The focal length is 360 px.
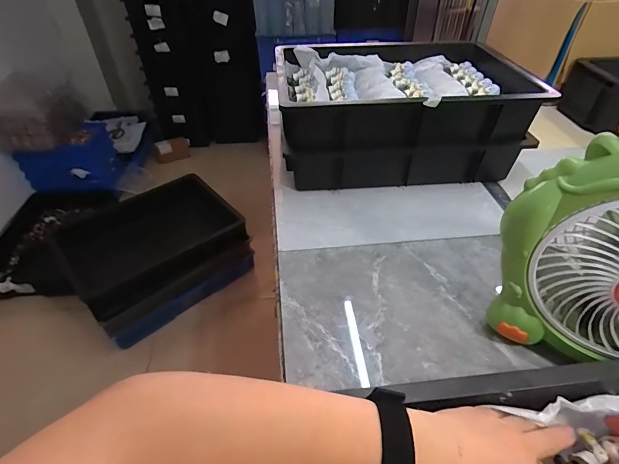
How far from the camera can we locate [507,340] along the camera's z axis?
44.0cm

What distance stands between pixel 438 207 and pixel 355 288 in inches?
9.51

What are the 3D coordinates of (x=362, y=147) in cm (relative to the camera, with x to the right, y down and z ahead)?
(8.8, -14.2, 60.1)

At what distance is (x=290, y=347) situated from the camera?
0.44 meters

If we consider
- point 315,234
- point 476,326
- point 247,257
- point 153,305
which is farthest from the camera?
point 247,257

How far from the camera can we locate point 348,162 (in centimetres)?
61.2

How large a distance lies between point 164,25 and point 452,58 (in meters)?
1.94

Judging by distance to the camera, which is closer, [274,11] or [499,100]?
[499,100]

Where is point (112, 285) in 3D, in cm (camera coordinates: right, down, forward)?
(-82.5, 22.3, 150.0)

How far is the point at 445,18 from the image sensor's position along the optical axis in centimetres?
177.0

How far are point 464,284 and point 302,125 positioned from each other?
0.34 meters

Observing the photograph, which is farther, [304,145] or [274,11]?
[274,11]

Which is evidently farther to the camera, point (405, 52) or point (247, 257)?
point (247, 257)

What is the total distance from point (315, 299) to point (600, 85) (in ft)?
2.80

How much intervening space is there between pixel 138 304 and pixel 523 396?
5.060 feet

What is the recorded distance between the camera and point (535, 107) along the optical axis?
580 millimetres

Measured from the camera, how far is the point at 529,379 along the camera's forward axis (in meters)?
0.31

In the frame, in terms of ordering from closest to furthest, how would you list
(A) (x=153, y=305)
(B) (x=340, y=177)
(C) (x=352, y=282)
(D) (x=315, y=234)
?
(C) (x=352, y=282) < (D) (x=315, y=234) < (B) (x=340, y=177) < (A) (x=153, y=305)

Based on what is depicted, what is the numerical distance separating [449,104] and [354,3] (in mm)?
1535

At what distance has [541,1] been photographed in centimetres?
90.2

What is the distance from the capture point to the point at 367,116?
1.824 feet

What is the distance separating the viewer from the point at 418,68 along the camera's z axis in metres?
0.75

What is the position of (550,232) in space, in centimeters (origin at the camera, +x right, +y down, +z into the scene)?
(23.7, 0.1, 35.2)
